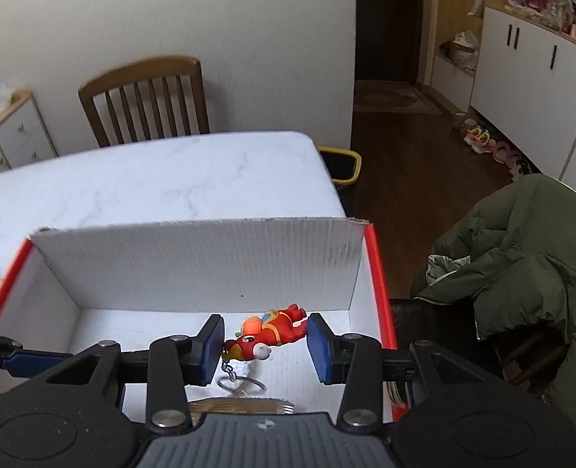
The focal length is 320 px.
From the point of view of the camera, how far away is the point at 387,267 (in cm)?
127.5

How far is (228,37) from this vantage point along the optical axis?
96.8 centimetres

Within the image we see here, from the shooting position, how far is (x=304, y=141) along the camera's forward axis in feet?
1.613

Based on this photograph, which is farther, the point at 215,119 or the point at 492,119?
the point at 492,119

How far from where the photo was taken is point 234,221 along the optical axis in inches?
8.41

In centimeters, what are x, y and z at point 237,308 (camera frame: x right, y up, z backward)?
(-4.4, -6.5, -28.1)

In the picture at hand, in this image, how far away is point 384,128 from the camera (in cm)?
207.2

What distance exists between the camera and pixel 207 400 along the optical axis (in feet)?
0.640

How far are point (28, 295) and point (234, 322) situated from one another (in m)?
0.185

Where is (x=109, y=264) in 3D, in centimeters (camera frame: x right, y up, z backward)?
(-14.5, -2.4, -23.8)

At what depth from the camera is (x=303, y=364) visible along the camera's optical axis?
0.250 m

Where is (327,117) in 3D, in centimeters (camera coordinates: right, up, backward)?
(16.2, 46.1, -124.0)

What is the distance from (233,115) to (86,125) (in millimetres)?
613

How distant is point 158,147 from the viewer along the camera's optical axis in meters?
0.503

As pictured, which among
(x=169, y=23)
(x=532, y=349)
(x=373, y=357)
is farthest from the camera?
(x=169, y=23)

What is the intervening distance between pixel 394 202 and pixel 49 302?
152.8 cm

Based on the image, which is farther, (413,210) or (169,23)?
(413,210)

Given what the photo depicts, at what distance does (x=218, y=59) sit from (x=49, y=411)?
1189mm

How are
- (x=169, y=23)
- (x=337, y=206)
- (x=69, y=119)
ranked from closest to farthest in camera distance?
(x=337, y=206) → (x=169, y=23) → (x=69, y=119)

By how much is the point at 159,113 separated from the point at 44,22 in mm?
627

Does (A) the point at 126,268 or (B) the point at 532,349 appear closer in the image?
(A) the point at 126,268

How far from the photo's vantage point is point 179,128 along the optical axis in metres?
1.102

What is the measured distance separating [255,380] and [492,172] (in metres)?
2.047
